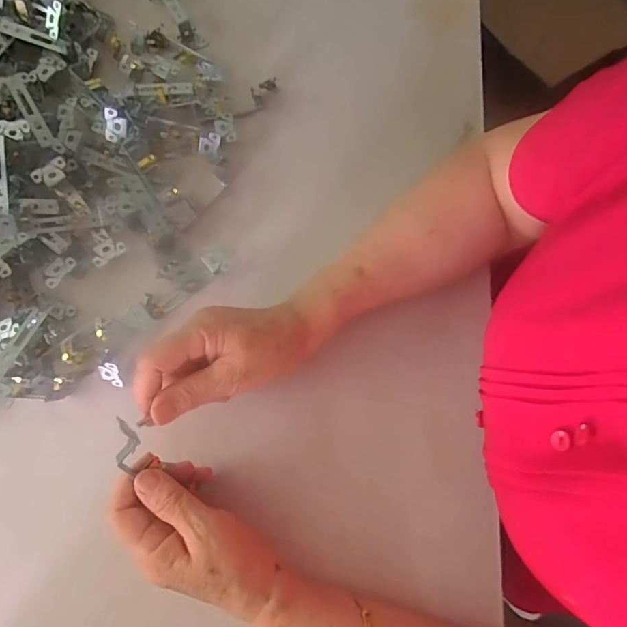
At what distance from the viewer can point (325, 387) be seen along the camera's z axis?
1.336 feet

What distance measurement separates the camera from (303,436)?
0.396 metres

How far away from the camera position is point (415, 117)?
497mm

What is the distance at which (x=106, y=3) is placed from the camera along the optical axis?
0.504 metres

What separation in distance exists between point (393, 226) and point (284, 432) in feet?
0.651

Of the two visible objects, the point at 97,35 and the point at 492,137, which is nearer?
the point at 492,137

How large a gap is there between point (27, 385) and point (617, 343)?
0.440m

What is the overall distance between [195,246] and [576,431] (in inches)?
13.63

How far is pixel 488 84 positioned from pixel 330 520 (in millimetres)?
823

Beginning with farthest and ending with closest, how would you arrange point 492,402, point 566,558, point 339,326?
point 339,326, point 492,402, point 566,558

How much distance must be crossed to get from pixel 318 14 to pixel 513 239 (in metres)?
0.359

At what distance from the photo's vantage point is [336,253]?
17.44 inches

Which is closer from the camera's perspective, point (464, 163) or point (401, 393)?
point (464, 163)

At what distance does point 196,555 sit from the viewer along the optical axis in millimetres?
301

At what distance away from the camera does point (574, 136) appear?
11.08 inches

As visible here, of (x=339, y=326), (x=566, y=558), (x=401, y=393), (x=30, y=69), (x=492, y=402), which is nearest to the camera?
(x=566, y=558)

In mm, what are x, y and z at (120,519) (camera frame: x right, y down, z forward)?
(-137, 146, 314)

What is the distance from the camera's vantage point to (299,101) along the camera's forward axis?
19.18 inches

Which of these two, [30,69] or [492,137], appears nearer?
[492,137]

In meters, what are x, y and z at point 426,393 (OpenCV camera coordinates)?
(0.104, 0.074, 0.421)

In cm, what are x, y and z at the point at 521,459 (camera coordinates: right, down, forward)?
(12.9, 9.1, 28.5)

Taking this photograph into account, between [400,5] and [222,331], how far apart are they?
0.438m

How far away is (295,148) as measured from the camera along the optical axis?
1.567 feet
